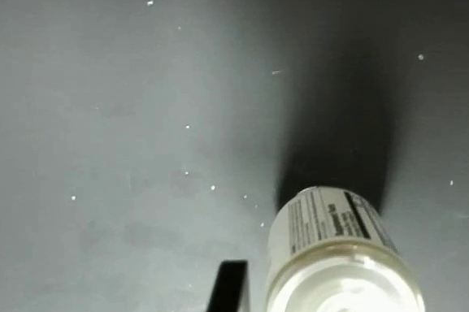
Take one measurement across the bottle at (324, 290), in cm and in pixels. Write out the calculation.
True size ~ 4.7 cm
Endpoints: (266, 288), (421, 294)
Size in the image = sqrt((421 - 266)**2 + (294 - 288)**2) = 155 px
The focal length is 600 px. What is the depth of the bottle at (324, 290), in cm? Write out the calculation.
Depth = focal length * true size / size in the image = 600 * 4.7 / 155 = 18.2 cm
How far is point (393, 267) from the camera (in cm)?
17.8
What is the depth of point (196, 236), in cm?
28.2
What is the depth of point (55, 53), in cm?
25.9
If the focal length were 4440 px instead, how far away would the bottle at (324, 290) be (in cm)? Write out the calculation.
Depth = focal length * true size / size in the image = 4440 * 4.7 / 155 = 134.6 cm
